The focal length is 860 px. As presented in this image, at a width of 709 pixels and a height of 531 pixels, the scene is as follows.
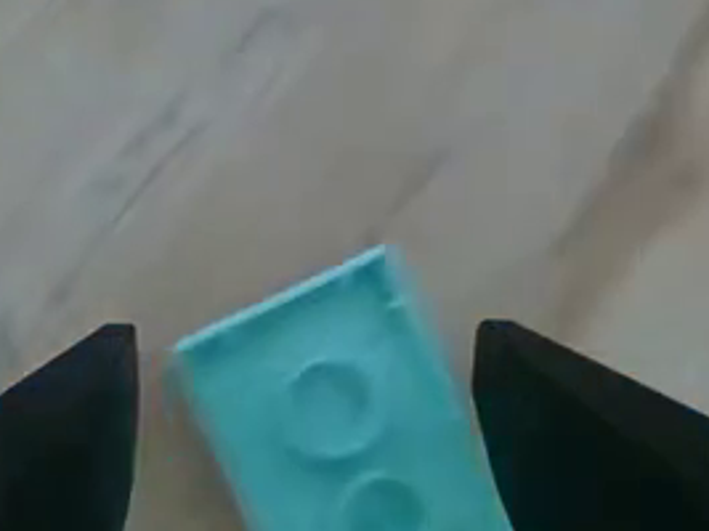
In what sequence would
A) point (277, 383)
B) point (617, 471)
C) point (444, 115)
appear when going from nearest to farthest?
1. point (617, 471)
2. point (277, 383)
3. point (444, 115)

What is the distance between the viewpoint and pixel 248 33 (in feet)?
0.444

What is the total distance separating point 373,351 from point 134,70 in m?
0.057

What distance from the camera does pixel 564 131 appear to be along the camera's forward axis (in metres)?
0.145

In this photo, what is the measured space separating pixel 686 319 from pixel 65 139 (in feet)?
0.332

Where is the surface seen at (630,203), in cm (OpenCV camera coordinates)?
(4.4, -1.0, 14.6)

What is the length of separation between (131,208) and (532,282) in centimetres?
6.3

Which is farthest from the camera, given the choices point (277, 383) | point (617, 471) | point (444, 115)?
point (444, 115)

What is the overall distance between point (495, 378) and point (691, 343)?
5.4cm

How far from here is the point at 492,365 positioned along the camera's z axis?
0.346 ft

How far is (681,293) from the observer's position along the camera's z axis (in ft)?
0.478

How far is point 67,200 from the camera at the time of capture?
0.125 meters

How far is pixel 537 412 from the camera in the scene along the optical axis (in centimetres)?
9.3

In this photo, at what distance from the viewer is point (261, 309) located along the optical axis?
12.0 cm

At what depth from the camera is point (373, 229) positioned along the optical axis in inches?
5.34

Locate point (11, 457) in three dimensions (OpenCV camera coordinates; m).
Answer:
(-0.028, 0.016, 0.068)

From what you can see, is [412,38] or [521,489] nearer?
[521,489]

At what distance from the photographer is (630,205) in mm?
146

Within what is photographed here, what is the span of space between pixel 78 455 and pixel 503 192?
0.283 ft

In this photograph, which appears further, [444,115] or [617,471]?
[444,115]

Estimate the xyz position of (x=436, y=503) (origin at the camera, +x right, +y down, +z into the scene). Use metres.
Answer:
(0.010, 0.031, 0.120)

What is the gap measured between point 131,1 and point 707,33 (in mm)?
98

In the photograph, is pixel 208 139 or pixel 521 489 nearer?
pixel 521 489
